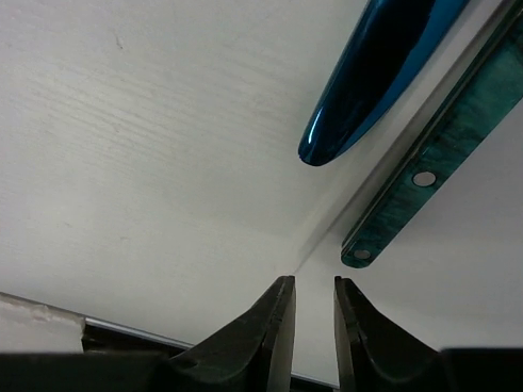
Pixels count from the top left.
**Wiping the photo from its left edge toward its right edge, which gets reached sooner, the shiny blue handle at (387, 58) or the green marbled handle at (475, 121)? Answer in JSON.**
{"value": "the shiny blue handle"}

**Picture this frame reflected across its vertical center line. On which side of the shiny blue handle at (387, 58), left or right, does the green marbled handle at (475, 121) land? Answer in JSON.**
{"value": "left"}

